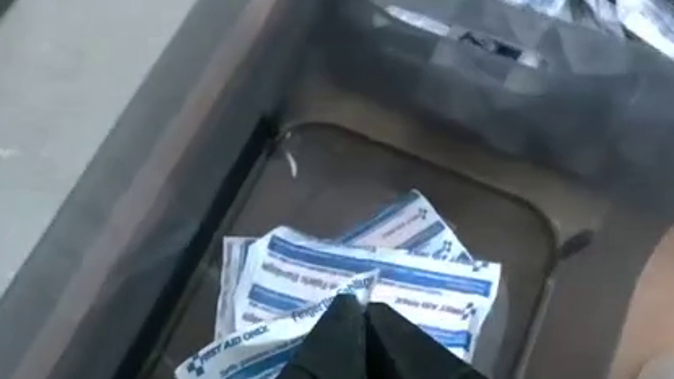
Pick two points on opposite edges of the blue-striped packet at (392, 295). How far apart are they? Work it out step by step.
True span: about 8.2 cm
Endpoints: (242, 274), (492, 309)
Apparent span = sqrt((492 - 242)^2 + (309 - 274)^2) = 252 px
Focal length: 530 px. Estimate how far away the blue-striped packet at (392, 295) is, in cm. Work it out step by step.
Distance from the camera = focal length * true span / apparent span = 530 * 8.2 / 252 = 17.2 cm
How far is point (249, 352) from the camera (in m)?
0.172
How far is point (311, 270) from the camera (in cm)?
17.6
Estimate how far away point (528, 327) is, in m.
0.191
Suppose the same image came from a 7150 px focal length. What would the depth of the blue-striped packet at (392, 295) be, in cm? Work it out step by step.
Distance from the camera = focal length * true span / apparent span = 7150 * 8.2 / 252 = 232.7 cm
